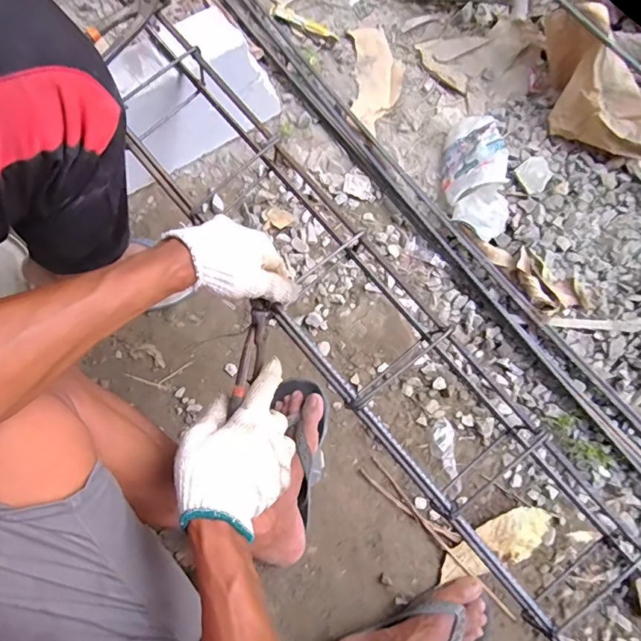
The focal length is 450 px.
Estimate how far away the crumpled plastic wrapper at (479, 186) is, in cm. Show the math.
Opposite edges: (481, 115), (484, 241)
True size: about 21.4 cm
Size in the image = sqrt((484 - 481)^2 + (241 - 115)^2) = 126 px
Distance from the camera = focal length * true size / size in the image = 450 * 21.4 / 126 = 76.4 cm
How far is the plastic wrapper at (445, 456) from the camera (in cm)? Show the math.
Opposite edges: (444, 417), (453, 497)
True size: about 13.1 cm
Size in the image = sqrt((453 - 444)^2 + (497 - 417)^2) = 81 px
Distance from the camera = focal length * true size / size in the image = 450 * 13.1 / 81 = 72.8 cm
